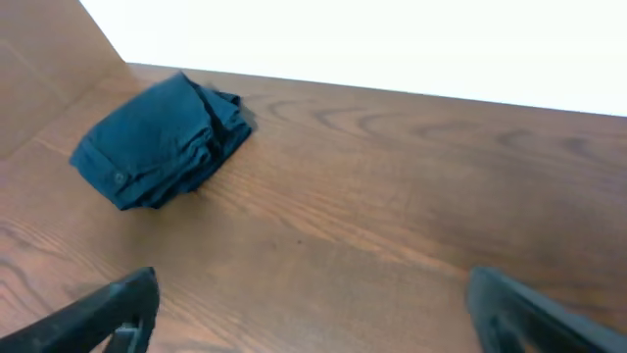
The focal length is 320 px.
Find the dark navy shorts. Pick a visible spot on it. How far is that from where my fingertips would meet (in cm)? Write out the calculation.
Where the fingertips would meet: pixel (309, 291), depth ≈ 9.5 cm
Dark navy shorts: pixel (147, 156), depth ≈ 56.6 cm
Forward = object depth − fingertip depth = 56.6 − 9.5 = 47.1 cm
Right of the fingertips ≈ -29.2 cm
Down from the fingertips ≈ -6.8 cm
Straight-line distance = √(forward² + right² + down²) = √(47.1² + (-29.2)² + (-6.8)²) = 55.8 cm
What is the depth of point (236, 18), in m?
0.66
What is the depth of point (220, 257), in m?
0.49
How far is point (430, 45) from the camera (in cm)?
52.9
